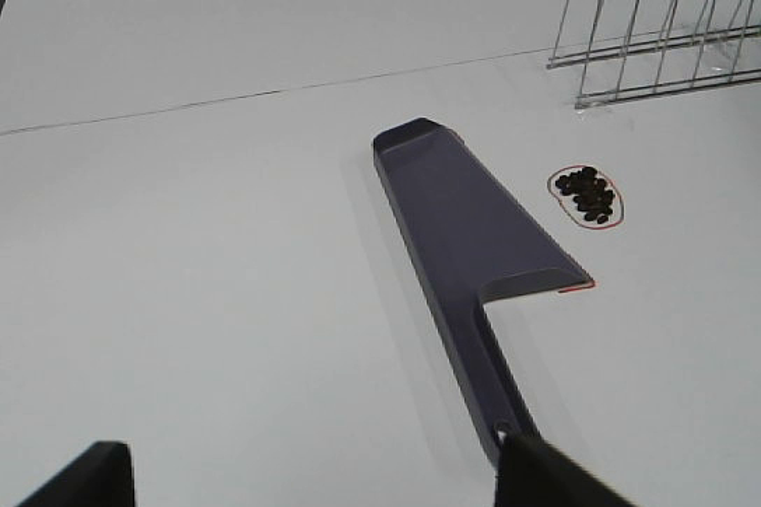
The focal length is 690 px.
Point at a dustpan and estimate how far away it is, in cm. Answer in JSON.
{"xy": [467, 223], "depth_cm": 51.7}
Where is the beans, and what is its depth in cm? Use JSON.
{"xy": [586, 196], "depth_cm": 52.1}
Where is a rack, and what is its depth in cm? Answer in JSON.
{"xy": [663, 56], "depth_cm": 62.6}
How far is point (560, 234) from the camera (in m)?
0.500
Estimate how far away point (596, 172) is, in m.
0.538
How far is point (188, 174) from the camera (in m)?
0.583
